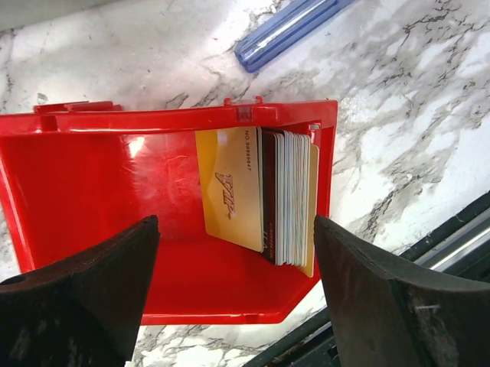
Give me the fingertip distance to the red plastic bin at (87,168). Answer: Roughly 12.9 centimeters.
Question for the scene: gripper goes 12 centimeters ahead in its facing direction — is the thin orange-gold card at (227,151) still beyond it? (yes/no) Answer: no
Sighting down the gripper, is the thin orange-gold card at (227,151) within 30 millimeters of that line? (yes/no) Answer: yes
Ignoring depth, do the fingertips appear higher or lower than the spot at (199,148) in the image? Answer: Lower.
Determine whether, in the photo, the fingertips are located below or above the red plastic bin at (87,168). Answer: Below.
